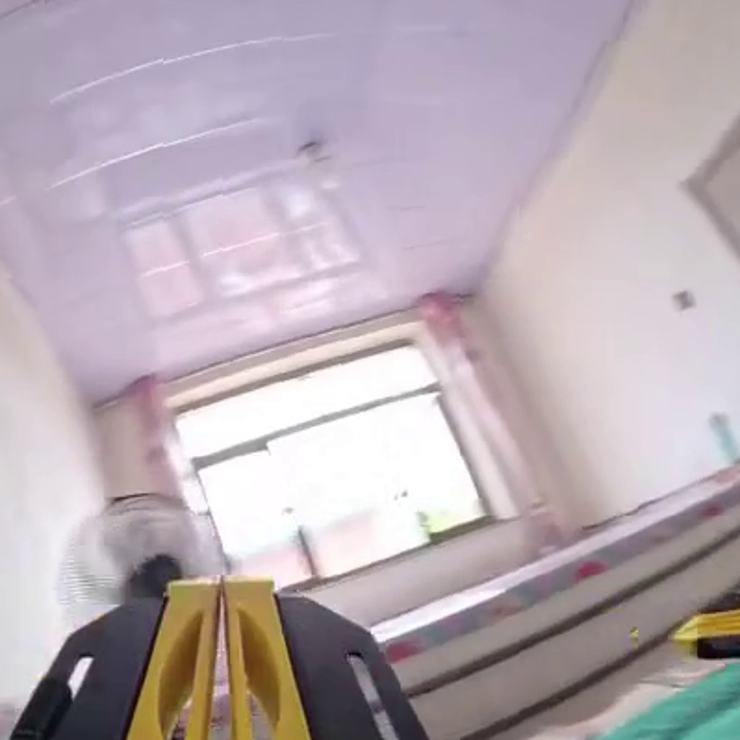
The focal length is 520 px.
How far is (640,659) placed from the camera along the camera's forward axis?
6.021 ft

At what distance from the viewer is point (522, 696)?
167.4 cm

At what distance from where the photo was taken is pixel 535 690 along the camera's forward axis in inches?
66.62

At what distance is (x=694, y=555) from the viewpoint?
6.894 feet

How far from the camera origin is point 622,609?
6.259 ft
